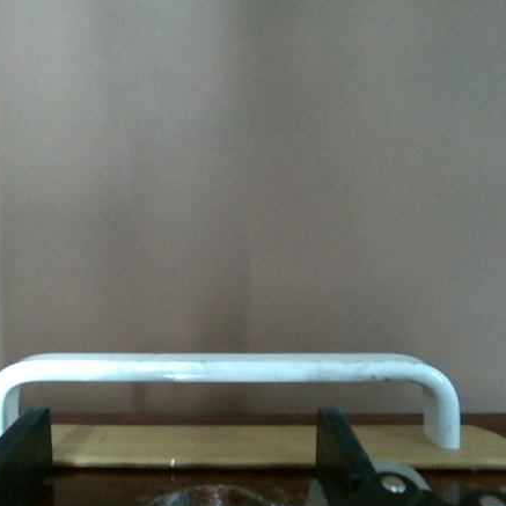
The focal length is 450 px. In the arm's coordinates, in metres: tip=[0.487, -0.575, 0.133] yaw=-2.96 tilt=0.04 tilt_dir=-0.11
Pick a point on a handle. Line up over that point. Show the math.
Handle: at (59, 367)
Where the gripper would land: (206, 337)
Offset right in the image ≈ -0.052 m
Offset up in the image ≈ 0.020 m (measured parallel to the ground, though from here the point appears below the landing spot)
Image right, in the arm's axes = (cos(yaw), sin(yaw)) = (cos(-2.96), sin(-2.96)) = (-0.984, -0.181)
Image up, in the arm's axes = (-sin(yaw), cos(yaw)) = (0.181, -0.984)
Move = offset right × image right + offset up × image up = -0.052 × (-0.984, -0.181) + 0.020 × (0.181, -0.984) = (0.055, -0.010) m
Target = tip + move = (0.487, -0.575) + (0.055, -0.010) = (0.542, -0.585) m
Distance to move = √(0.055² + (-0.010)²) = 0.056 m
Lined up already (within 0.02 m)? 0.056 ≥ 0.02, so no
